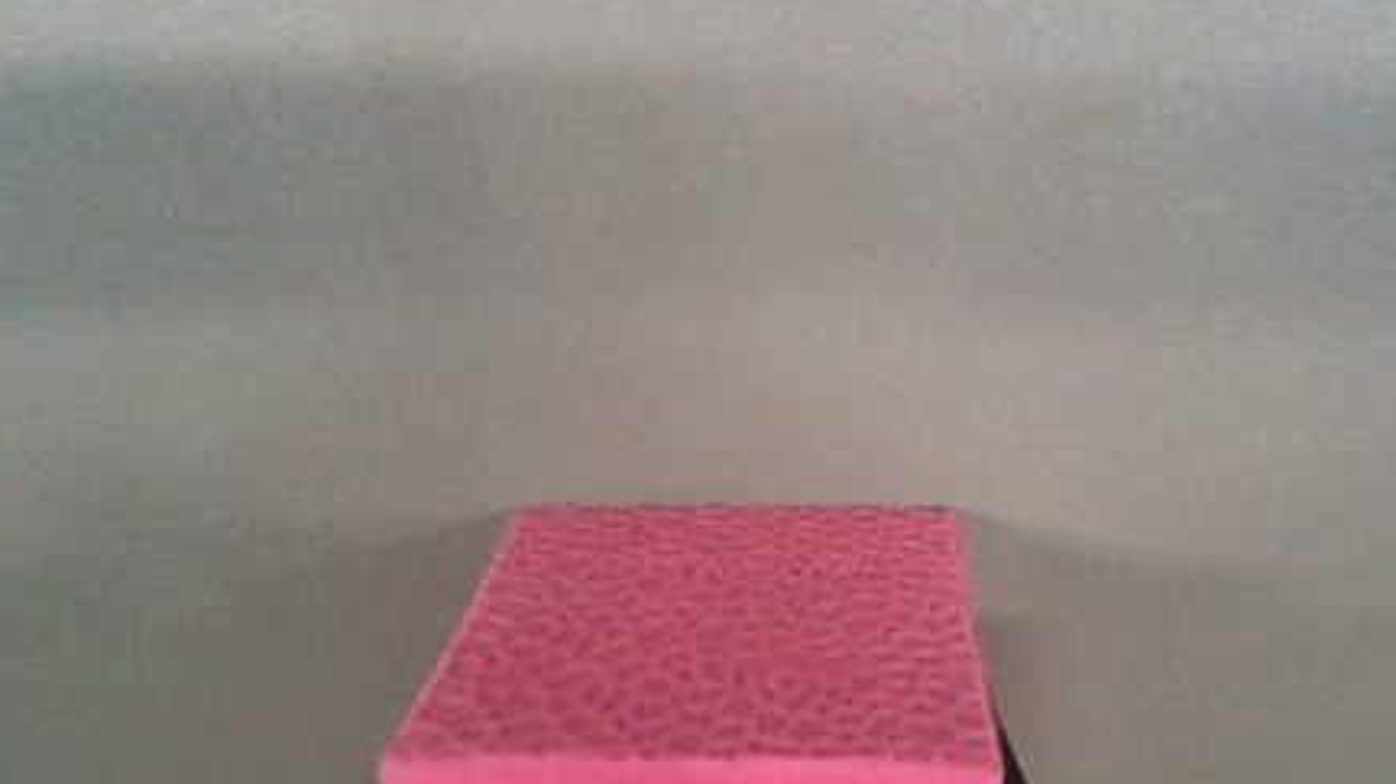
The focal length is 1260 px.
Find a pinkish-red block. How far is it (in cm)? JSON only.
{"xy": [694, 756], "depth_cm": 10.8}
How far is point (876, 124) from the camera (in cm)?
15.8
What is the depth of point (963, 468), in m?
0.168
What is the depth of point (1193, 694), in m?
0.176
